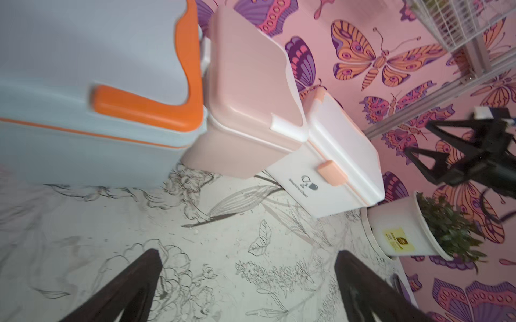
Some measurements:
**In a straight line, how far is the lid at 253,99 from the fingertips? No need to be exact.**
169 millimetres.

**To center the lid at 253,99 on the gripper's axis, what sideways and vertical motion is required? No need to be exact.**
Right 5 millimetres / up 48 millimetres.

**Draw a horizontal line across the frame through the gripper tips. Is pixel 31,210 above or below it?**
Above.

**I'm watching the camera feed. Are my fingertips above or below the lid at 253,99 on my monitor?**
Below.

